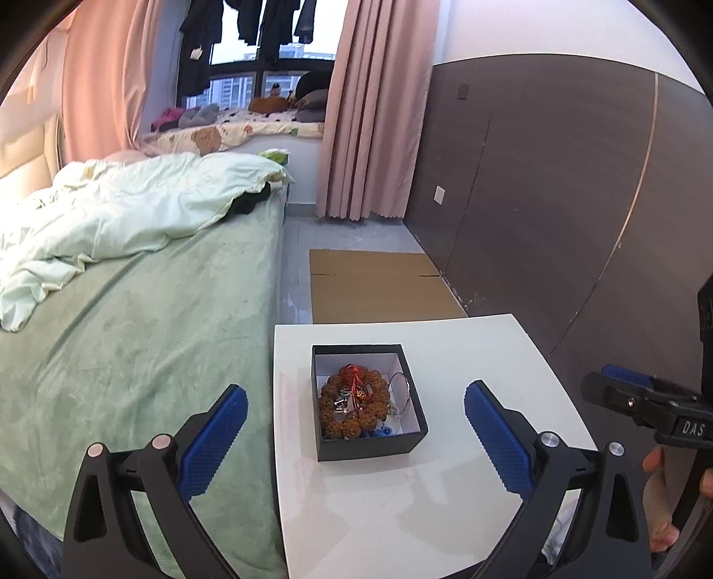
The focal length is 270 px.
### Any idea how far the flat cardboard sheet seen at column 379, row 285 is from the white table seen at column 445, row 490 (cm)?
110 centimeters

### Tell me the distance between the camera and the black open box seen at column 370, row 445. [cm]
24 centimeters

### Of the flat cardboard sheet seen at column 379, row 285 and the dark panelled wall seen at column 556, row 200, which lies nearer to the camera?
the dark panelled wall

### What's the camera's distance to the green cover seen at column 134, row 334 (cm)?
33 centimeters

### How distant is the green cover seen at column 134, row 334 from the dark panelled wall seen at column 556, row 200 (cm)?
112 centimeters

